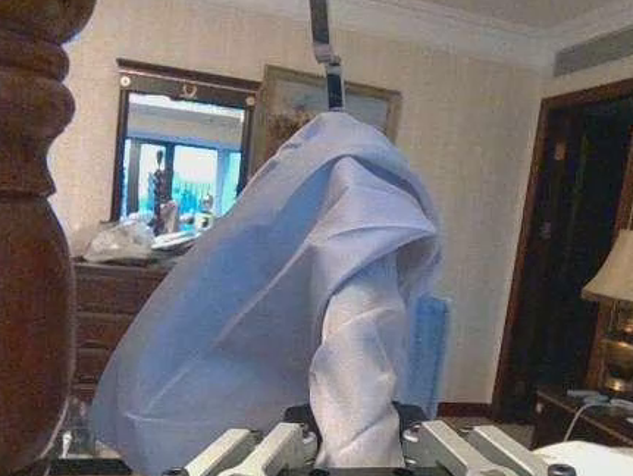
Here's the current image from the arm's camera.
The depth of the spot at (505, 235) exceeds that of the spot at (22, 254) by 12ft.
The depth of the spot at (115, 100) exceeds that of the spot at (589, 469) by 5ft.
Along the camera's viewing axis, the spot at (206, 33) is 11ft out.
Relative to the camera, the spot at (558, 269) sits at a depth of 12ft.
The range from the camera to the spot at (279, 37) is 11ft.
